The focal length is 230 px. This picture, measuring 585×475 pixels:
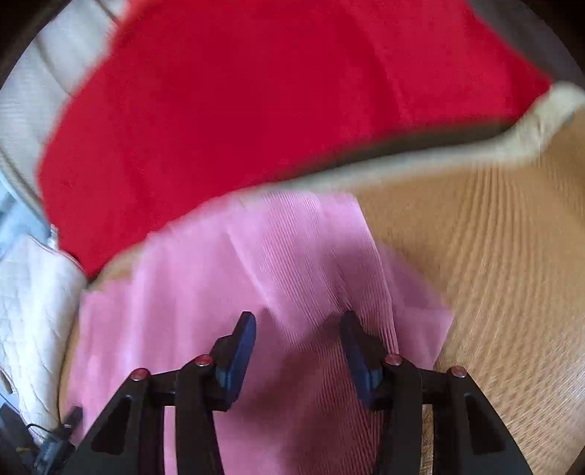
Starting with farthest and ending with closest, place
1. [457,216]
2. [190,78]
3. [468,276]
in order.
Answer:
[190,78] → [457,216] → [468,276]

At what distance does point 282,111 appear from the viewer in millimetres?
265

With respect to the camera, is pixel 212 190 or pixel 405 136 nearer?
pixel 405 136

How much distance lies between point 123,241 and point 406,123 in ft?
1.768

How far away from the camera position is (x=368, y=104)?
0.236 meters

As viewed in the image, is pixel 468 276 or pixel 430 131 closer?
pixel 468 276

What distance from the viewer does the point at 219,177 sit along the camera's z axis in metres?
0.312

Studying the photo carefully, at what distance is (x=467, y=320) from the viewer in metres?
0.110

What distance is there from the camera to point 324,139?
26.6 cm

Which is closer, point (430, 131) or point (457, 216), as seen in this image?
point (457, 216)

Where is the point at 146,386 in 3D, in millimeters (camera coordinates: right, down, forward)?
(-55, 54, 58)

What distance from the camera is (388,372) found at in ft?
0.223

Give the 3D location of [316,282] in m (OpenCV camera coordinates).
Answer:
(0.014, 0.027, 0.134)

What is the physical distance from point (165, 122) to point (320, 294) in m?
0.365

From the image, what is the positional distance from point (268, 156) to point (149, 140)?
0.229m

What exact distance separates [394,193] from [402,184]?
19mm

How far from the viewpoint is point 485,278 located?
120 millimetres

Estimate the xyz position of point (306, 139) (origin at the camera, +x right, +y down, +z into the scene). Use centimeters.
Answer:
(1.8, -12.5, 27.0)

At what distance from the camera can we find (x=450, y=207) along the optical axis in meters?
0.175

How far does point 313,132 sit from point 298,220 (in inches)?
6.65

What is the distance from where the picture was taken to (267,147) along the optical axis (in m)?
0.285

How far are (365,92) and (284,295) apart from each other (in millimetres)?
255

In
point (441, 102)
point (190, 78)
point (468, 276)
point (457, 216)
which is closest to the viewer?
point (468, 276)
